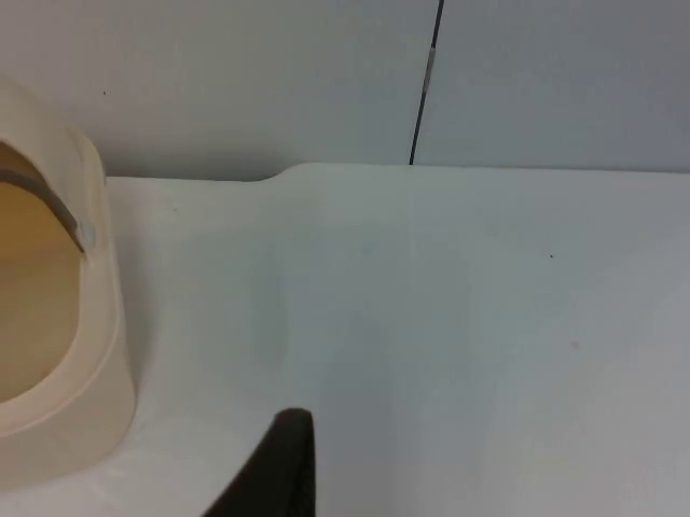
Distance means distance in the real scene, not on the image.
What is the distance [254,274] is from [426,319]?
16.1cm

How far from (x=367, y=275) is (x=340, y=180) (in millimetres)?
121

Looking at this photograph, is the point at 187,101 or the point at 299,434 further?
the point at 187,101

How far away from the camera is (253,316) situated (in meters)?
0.575

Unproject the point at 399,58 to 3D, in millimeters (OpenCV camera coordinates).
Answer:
(47, -187, 564)

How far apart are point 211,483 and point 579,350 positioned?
1.061 feet

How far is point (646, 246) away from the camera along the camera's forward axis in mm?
638

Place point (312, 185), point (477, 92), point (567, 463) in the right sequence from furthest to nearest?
point (312, 185), point (477, 92), point (567, 463)

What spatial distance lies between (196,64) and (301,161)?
15.0cm

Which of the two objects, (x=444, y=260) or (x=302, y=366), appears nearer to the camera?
(x=302, y=366)

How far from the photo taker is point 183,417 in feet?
1.706

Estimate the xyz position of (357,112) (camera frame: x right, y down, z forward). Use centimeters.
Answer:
(1.3, -15.5, 61.8)

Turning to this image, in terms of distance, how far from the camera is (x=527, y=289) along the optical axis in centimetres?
60.4

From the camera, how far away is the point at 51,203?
0.393 m

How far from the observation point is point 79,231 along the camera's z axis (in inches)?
16.69

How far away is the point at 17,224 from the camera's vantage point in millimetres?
421

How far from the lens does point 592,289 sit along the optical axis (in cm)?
60.7
